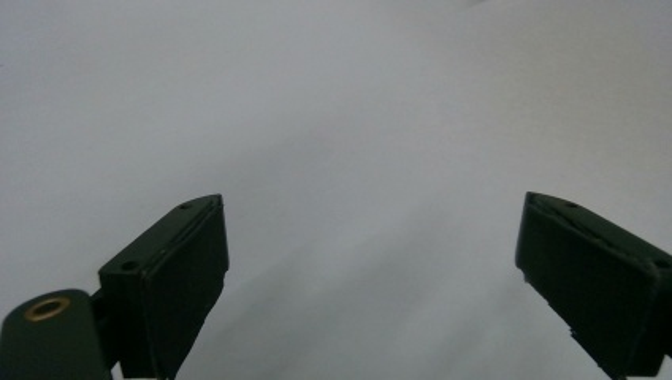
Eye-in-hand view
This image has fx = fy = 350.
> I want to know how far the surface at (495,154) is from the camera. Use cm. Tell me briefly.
The surface at (495,154) lies at roughly 16.7 centimeters from the camera.
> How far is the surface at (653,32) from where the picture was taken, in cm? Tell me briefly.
The surface at (653,32) has a depth from the camera of 23.8 centimeters.
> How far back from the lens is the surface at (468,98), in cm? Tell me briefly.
The range from the camera to the surface at (468,98) is 19.0 centimeters.
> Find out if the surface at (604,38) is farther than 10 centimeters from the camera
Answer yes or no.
Yes.
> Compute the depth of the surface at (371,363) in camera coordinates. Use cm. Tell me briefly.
Relative to the camera, the surface at (371,363) sits at a depth of 11.2 centimeters.
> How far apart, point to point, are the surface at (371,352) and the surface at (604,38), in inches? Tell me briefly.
distance from the surface at (371,352) to the surface at (604,38) is roughly 10.2 inches
